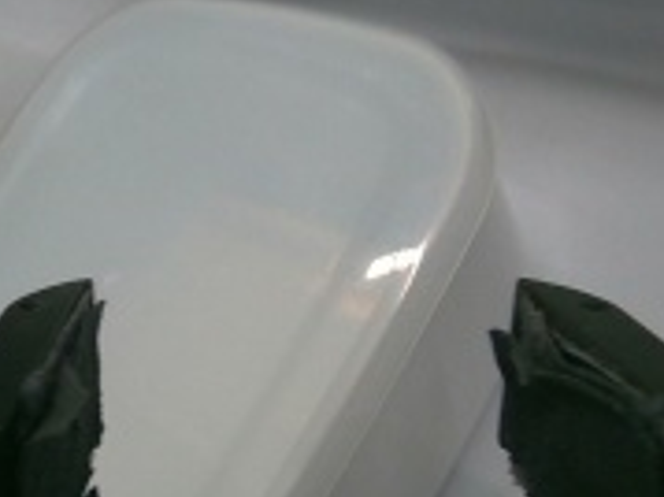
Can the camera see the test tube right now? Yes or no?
No
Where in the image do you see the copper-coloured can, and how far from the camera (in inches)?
I don't see a copper-coloured can.
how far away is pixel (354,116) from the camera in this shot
About 5.5 inches from the camera.
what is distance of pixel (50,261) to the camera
I'd estimate 6.2 inches.
